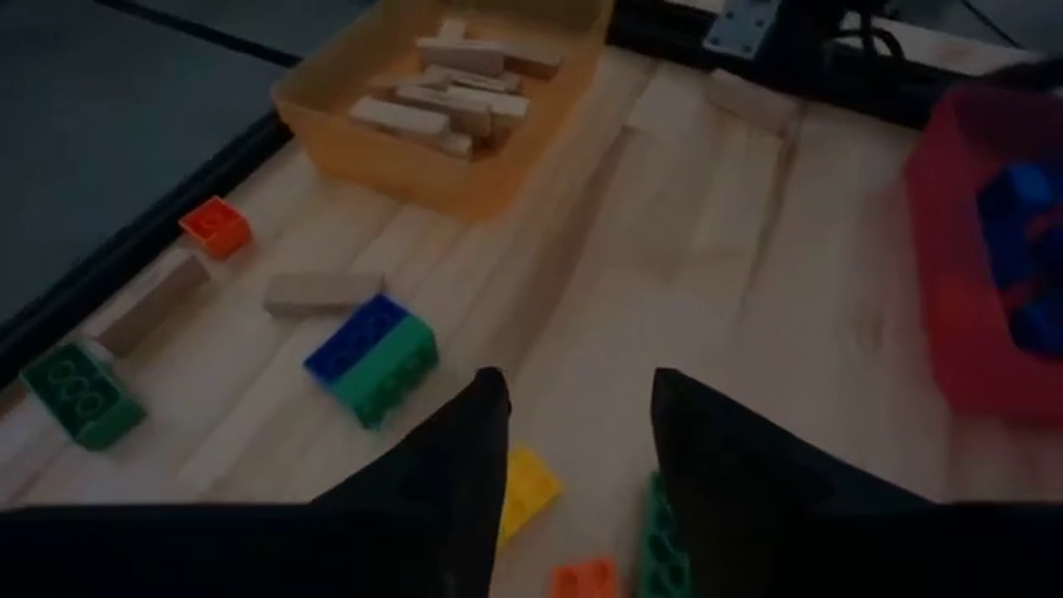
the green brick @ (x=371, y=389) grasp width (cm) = 3.2
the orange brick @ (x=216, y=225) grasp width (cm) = 3.9
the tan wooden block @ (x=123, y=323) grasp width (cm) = 2.8
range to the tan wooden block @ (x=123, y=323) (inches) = 12.9
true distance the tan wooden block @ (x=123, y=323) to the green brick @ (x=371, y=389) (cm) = 17.1
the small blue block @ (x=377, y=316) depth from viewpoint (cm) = 33.0
